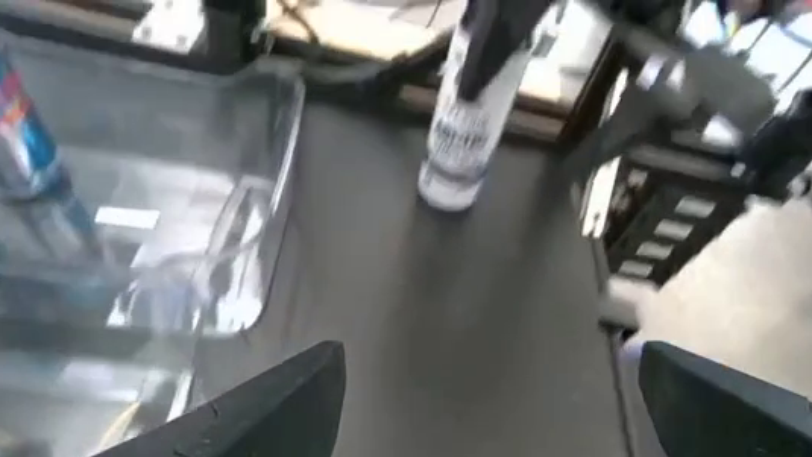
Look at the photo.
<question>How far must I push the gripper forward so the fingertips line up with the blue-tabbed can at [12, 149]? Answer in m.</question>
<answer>About 0.227 m, forward only.</answer>
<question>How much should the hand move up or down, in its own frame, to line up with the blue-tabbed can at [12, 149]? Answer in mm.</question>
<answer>In gripper coordinates, the vertical correction needed to align with the blue-tabbed can at [12, 149] is 26 mm up.</answer>
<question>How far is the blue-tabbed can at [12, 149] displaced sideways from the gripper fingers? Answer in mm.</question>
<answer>Roughly 299 mm left for the blue-tabbed can at [12, 149].</answer>
